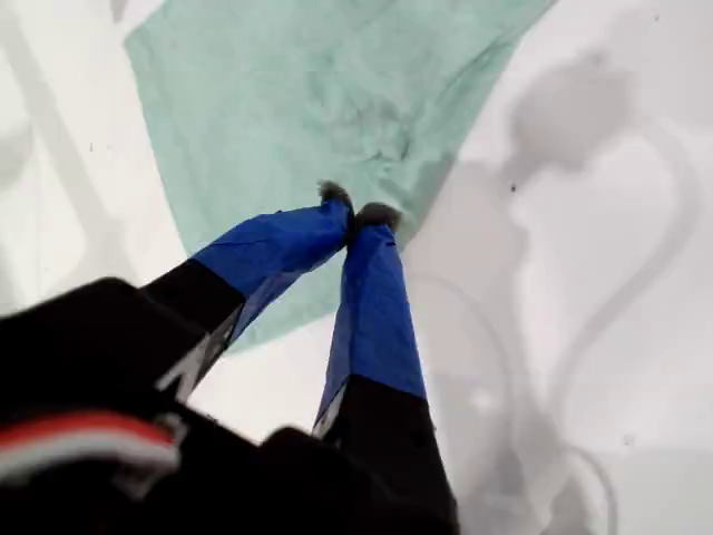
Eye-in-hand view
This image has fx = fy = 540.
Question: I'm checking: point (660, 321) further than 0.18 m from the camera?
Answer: yes

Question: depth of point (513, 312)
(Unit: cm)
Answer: 27.5 cm

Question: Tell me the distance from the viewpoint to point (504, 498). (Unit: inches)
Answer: 10.9 in

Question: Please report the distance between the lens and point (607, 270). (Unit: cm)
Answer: 24.7 cm

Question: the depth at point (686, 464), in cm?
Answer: 24.0 cm

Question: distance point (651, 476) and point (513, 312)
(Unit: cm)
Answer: 9.3 cm

